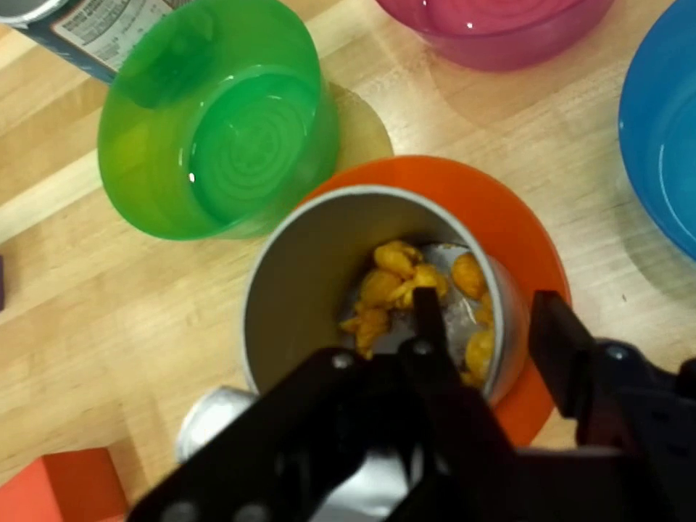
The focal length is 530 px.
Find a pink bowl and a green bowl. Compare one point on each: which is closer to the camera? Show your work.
Pink bowl: pixel (494, 35), depth ≈ 19.9 cm
Green bowl: pixel (217, 140), depth ≈ 28.9 cm
Depths: 19.9 < 28.9
Closer to the camera: pink bowl
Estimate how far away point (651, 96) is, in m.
0.196
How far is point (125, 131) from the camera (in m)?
0.262
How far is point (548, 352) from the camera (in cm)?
15.2
